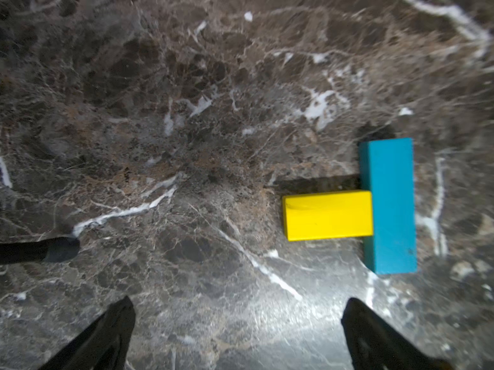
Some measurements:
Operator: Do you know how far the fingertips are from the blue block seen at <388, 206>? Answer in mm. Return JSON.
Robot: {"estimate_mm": 127}
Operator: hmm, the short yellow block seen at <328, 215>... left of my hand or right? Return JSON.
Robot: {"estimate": "right"}
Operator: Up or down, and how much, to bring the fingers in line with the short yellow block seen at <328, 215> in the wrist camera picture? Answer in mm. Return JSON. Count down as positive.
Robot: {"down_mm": -1}
